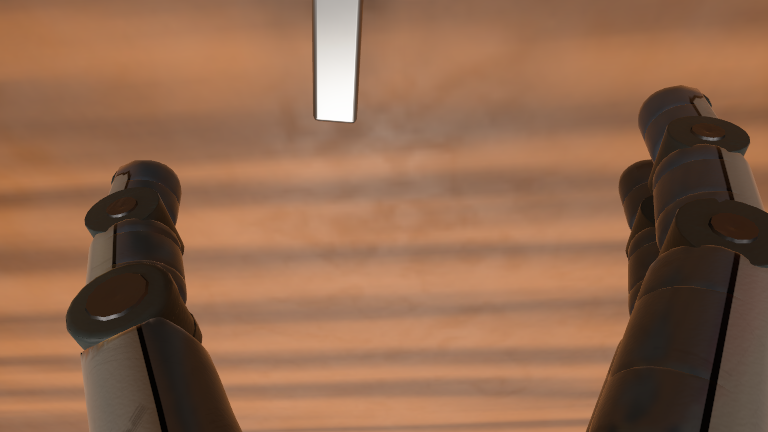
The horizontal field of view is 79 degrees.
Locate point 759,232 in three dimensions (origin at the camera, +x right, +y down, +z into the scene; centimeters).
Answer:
(5.3, 0.2, 6.6)

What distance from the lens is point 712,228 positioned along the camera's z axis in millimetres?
68

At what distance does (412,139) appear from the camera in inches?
8.97

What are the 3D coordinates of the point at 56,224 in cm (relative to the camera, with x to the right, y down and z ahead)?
(-18.5, 0.5, 26.5)

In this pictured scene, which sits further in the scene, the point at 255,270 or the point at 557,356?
the point at 557,356

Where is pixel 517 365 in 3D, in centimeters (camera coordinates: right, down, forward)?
(10.0, 11.2, 35.2)

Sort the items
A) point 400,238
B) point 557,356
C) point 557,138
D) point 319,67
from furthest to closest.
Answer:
point 557,356 > point 400,238 > point 557,138 > point 319,67

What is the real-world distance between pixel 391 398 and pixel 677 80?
301 mm

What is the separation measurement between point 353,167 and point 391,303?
0.357ft

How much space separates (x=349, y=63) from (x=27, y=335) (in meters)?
0.329

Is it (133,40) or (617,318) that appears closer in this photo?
(133,40)

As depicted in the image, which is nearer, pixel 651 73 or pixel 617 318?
pixel 651 73

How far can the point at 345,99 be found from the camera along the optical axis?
16.5cm

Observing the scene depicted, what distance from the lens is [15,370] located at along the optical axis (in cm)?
36.3

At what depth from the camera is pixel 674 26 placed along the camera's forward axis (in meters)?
0.192

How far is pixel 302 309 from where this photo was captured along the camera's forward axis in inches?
12.28

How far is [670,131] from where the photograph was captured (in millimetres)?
89

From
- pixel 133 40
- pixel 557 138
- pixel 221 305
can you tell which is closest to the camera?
pixel 133 40

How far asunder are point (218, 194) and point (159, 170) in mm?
140

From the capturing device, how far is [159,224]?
9.9cm

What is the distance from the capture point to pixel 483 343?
0.335 m

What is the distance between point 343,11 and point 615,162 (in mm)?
161

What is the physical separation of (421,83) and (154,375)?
0.563 ft
